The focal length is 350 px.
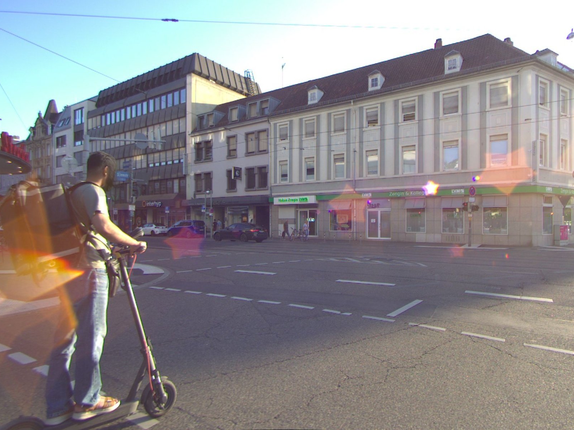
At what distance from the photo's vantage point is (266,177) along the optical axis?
34.3 metres

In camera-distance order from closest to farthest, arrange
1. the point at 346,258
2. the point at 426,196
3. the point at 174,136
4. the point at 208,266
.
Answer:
the point at 208,266
the point at 346,258
the point at 426,196
the point at 174,136

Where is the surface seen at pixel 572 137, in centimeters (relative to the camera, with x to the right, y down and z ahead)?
(2081, -545, 2581)

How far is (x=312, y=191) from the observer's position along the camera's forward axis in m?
30.5

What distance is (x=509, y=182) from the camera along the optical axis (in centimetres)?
2249

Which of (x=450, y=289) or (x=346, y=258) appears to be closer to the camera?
(x=450, y=289)

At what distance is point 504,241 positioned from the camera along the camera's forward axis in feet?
74.7

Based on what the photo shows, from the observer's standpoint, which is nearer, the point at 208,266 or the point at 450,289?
the point at 450,289

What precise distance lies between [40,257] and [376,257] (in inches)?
478

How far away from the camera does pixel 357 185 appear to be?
28825mm

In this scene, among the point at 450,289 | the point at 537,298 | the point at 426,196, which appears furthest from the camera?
the point at 426,196

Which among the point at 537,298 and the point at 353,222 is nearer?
the point at 537,298

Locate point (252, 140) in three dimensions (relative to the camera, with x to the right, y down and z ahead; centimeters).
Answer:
(-352, -722, 3562)

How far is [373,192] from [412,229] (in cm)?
402

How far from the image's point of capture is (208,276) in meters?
9.49

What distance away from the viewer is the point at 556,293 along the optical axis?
700 centimetres

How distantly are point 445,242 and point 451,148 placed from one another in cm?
672

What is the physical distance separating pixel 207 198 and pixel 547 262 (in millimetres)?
30459

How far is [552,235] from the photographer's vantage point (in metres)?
23.7

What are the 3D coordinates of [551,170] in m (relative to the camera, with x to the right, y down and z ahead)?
(17.96, -2.90, 24.02)

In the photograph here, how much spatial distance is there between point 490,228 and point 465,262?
551 inches

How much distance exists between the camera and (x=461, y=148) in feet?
80.4

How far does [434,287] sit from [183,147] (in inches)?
1507
